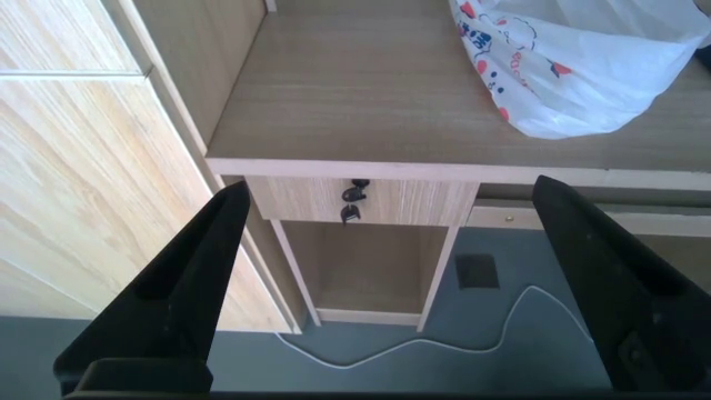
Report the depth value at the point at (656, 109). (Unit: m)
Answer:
Depth: 0.457 m.
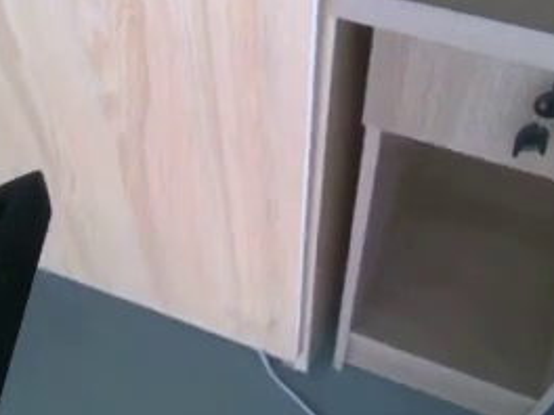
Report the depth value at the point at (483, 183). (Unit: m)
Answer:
Depth: 1.098 m.
